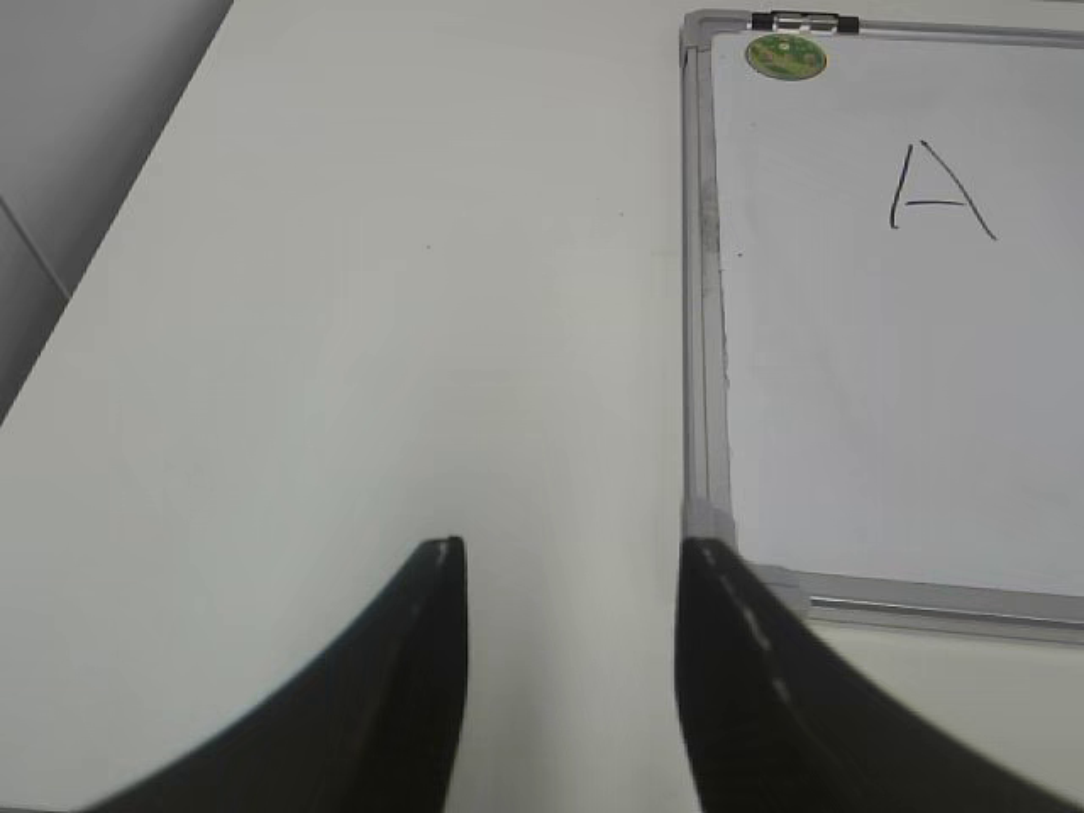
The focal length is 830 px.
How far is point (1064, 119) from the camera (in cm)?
54.6
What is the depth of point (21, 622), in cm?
34.9
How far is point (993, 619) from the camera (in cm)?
34.7
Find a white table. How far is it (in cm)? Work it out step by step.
Position in the image: (339, 305)
Edge pixels: (16, 406), (680, 406)
Apparent size = 680 - 16 = 664 px
Physical size ≈ 33.0 cm
Depth = focal length · physical size / apparent size = 830 · 33.0 / 664 = 41.2 cm
